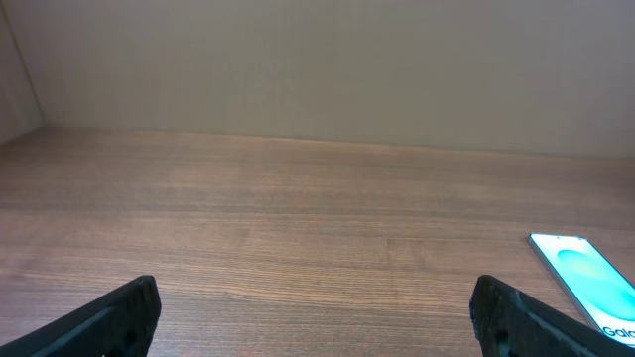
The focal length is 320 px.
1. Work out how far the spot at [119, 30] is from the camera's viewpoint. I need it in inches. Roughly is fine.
Its depth is about 22 inches.
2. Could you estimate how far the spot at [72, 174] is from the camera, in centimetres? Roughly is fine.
48 centimetres, roughly.
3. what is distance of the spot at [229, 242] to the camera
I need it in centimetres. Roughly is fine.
It's roughly 37 centimetres from the lens.
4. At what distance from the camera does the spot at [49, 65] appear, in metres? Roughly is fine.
The camera is 0.58 metres from the spot at [49, 65].
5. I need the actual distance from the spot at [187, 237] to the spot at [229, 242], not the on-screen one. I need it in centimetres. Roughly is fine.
I'd say 5 centimetres.
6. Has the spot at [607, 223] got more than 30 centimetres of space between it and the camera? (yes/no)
Yes
